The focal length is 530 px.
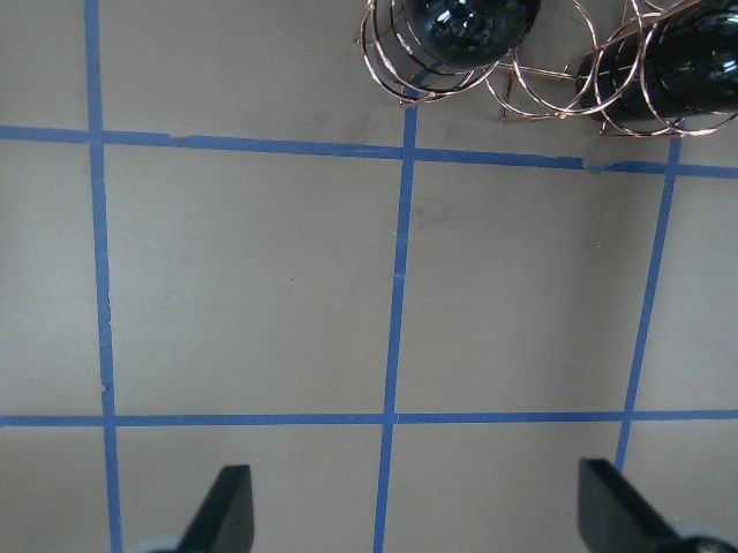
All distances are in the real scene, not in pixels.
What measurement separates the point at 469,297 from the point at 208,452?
0.271 metres

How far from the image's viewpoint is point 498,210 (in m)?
0.457

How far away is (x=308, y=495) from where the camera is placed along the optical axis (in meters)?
0.497

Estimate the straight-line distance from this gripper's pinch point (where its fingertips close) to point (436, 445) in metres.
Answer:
0.359

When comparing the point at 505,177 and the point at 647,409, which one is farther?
the point at 647,409

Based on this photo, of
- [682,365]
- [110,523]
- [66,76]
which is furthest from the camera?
[682,365]

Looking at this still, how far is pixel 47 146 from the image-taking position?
0.403 m

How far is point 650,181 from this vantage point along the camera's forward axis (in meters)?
0.467

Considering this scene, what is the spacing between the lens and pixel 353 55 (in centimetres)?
41.5

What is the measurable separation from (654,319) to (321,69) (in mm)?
374

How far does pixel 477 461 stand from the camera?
510 mm

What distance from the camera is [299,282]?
0.450m

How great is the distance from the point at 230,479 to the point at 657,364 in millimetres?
487

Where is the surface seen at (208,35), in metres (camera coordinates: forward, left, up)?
(0.399, 0.126, 0.179)

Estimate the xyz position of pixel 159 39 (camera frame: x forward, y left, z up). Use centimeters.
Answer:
(39.6, 16.1, 17.4)

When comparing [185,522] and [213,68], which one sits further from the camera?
[185,522]

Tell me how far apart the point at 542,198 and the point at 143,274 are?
0.340 metres

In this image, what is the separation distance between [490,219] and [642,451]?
0.289 meters

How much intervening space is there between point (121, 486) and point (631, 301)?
0.491m

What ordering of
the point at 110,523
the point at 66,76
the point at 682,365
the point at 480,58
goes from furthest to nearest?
the point at 682,365 → the point at 110,523 → the point at 66,76 → the point at 480,58

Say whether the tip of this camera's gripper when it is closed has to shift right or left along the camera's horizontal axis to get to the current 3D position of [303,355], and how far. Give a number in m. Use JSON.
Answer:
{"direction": "left", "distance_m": 0.074}

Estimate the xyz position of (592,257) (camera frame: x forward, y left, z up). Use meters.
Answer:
(0.477, -0.193, 0.014)

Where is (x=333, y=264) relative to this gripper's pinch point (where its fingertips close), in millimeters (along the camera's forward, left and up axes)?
(290, 46, 67)

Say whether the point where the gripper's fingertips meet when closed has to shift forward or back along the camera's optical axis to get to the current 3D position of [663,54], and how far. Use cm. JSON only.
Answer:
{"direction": "forward", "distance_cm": 16.1}

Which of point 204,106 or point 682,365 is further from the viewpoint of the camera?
point 682,365

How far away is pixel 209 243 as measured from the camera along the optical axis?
0.434m

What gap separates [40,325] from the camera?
0.433 meters
